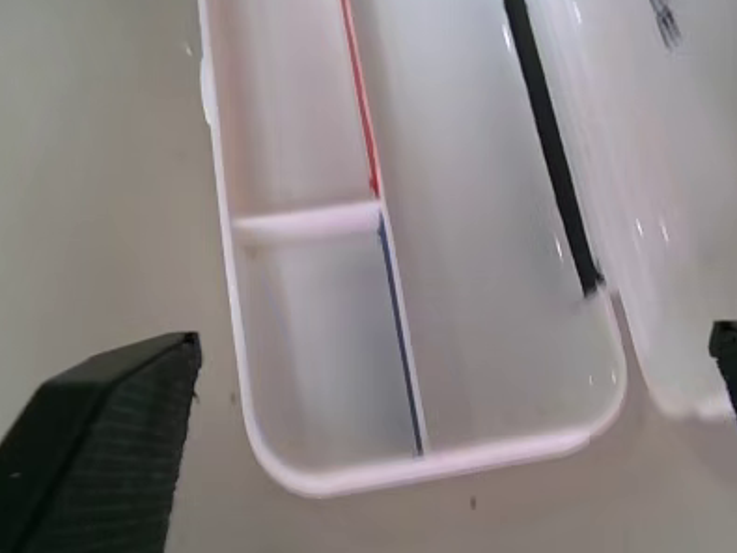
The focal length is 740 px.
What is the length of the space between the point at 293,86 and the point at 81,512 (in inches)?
6.29

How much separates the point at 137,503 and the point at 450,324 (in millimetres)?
114

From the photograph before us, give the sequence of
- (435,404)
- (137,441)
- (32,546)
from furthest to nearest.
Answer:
(435,404)
(137,441)
(32,546)

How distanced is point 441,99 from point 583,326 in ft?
0.242

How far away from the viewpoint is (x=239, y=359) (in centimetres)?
18.0

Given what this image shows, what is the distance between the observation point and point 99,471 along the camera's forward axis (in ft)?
0.233

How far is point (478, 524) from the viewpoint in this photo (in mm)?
164

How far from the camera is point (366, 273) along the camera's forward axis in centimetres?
18.9

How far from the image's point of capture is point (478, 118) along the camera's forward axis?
202 mm

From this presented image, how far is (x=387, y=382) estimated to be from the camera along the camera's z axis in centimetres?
18.0

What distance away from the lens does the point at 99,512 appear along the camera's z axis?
0.070 meters

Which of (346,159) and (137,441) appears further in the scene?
(346,159)

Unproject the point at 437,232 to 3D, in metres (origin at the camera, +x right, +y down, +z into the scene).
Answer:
(0.018, -0.011, 0.192)

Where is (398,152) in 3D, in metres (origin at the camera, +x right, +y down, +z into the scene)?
(0.008, -0.034, 0.199)

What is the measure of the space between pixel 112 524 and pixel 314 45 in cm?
16.6

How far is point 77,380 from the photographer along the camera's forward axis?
7.6 cm

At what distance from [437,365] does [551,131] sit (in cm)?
6.9

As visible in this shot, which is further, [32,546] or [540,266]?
[540,266]

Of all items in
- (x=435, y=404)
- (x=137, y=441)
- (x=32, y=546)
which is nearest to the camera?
(x=32, y=546)

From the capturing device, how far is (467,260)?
0.620ft

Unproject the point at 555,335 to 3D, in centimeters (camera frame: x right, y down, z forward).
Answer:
(4.6, 1.4, 17.9)

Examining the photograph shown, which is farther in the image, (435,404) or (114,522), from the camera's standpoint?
(435,404)
